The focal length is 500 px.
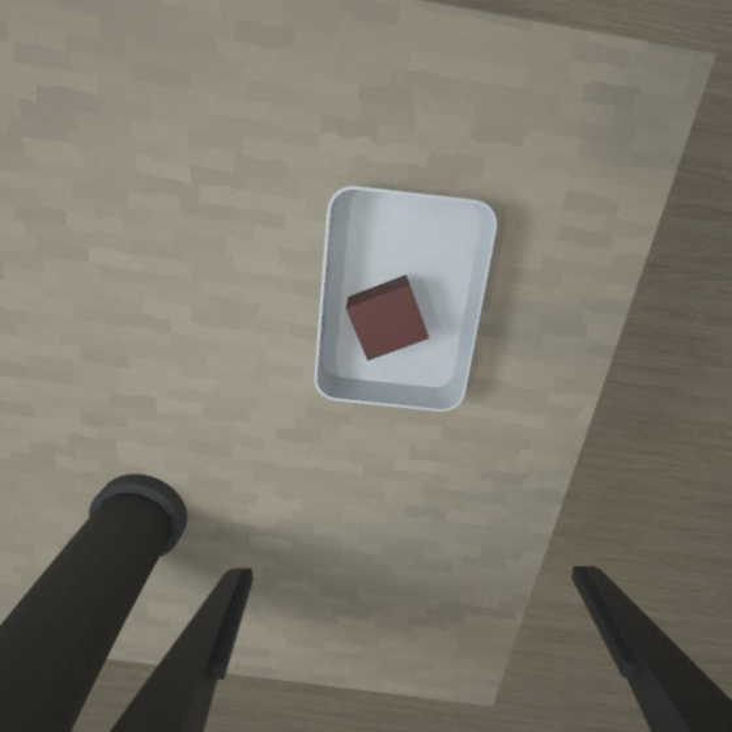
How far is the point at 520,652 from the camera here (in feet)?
5.45

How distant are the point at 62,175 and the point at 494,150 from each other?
1.115ft

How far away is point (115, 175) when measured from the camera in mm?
396

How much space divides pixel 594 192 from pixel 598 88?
7.4cm

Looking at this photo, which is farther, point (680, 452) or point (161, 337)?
point (680, 452)

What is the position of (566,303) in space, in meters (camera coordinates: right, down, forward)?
(0.171, -0.053, 0.427)

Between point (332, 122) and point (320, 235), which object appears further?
point (320, 235)

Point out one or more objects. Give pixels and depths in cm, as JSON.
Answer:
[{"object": "block", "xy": [386, 318], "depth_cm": 38.6}, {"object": "tray", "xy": [438, 280], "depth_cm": 41.8}]

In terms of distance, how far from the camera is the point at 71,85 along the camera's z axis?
37.5 centimetres

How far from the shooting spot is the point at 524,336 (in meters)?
0.44

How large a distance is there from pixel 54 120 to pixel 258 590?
47.0cm

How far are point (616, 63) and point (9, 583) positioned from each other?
745mm

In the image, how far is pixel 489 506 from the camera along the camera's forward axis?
49.7 cm

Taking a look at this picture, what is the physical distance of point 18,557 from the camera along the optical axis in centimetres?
52.7

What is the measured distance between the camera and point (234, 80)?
373mm

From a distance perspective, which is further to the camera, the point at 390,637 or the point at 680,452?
the point at 680,452

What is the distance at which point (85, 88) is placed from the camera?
0.38 meters

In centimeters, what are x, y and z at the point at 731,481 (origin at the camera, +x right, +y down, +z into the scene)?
(104.0, 32.9, 142.9)
